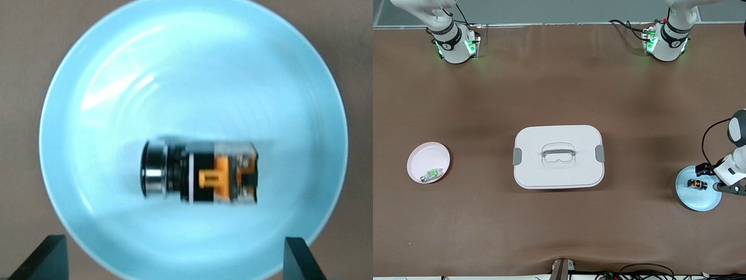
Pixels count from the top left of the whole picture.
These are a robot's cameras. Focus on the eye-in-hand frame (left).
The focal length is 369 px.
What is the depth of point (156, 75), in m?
0.230
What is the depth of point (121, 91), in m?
0.231
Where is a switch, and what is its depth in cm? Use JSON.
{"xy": [201, 171], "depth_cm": 20.4}
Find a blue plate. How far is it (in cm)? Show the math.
Position in the image: (195, 57)
Edge pixels: (39, 143), (348, 143)
Size in pixels = 348 − 39 = 309 px
True size ≈ 18.5 cm
Distance = focal length × true size / size in pixels = 369 × 18.5 / 309 = 22.1 cm
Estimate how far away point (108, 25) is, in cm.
21.6
